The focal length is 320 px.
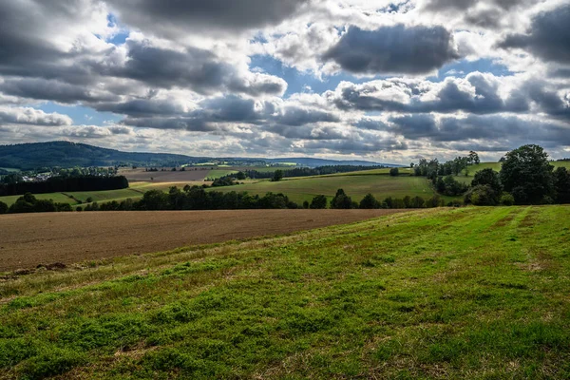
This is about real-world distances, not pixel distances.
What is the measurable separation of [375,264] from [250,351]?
394 inches

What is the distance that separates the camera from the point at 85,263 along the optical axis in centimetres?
2402

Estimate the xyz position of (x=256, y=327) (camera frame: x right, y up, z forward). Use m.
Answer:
(-0.86, -4.09, 9.54)

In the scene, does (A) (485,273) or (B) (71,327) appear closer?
(B) (71,327)

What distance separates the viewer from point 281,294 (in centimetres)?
1241

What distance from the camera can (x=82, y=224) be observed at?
52469mm

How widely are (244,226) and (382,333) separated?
37.2m

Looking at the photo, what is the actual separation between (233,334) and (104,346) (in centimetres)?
354

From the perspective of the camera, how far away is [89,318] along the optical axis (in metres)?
10.5

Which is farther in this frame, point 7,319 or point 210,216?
point 210,216

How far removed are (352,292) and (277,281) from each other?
338 centimetres

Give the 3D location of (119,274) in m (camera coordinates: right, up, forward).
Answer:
(-9.30, -4.72, 17.95)

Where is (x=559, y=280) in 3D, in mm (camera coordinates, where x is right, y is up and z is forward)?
(10508, -3478, 12266)

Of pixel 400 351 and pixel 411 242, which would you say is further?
pixel 411 242

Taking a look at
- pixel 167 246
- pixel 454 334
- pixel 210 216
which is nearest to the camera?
pixel 454 334

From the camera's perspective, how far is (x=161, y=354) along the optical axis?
27.1 feet

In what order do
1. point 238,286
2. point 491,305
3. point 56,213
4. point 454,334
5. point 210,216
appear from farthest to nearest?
point 56,213 → point 210,216 → point 238,286 → point 491,305 → point 454,334

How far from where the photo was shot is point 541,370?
6.89 m

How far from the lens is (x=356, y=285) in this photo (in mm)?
13039

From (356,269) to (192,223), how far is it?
132ft

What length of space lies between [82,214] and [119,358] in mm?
74938

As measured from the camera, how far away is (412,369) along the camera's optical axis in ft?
23.9

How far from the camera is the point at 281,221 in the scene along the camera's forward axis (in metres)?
49.8
